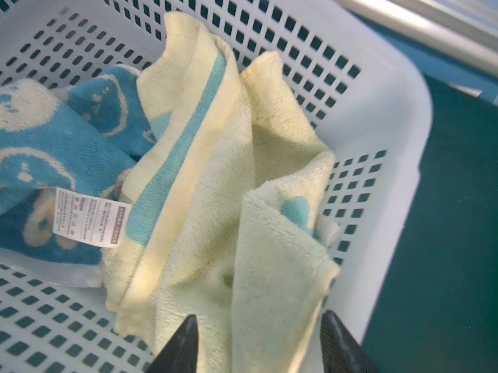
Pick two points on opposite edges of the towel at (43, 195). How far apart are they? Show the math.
Real size: about 12.3 cm
Endpoints: (43, 86), (43, 278)
Apparent size = 278 - 86 = 192 px
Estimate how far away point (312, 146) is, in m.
0.183
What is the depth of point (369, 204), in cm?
13.6
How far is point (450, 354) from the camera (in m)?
0.235
